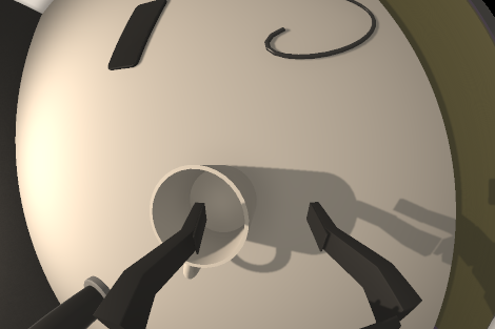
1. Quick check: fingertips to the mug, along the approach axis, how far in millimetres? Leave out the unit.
83
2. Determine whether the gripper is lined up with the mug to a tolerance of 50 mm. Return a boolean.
False
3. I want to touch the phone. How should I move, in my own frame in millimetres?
left by 184, up by 195 and forward by 198
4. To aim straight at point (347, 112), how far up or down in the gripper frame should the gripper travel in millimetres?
up by 60
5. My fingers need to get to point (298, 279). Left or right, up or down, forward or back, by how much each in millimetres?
right by 64, down by 138 and forward by 40
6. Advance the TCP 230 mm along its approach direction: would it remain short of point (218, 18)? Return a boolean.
False
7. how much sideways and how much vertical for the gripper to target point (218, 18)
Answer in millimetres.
left by 44 and up by 194
